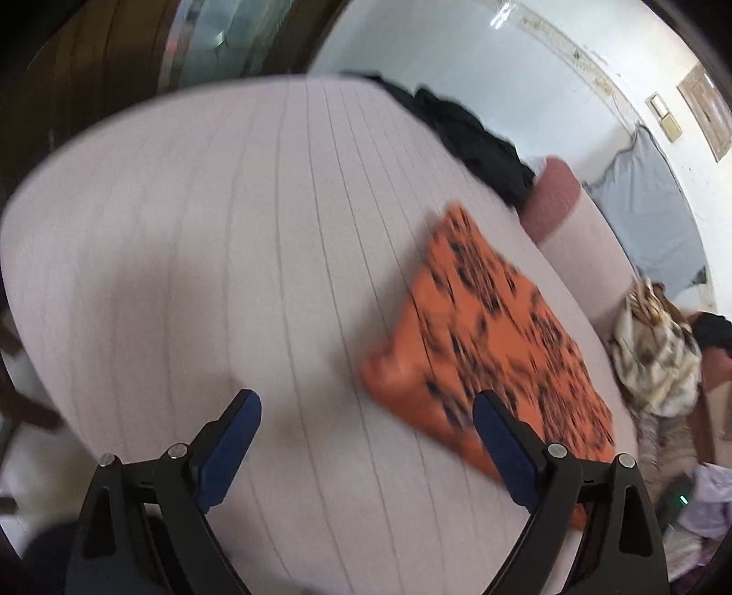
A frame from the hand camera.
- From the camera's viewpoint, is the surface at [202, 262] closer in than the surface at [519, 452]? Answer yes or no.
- No.
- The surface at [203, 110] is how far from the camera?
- 19.7 cm.
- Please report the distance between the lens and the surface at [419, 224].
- 26.3 cm.
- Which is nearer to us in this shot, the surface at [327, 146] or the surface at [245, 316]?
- The surface at [245, 316].
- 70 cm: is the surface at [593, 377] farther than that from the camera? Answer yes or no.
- No.
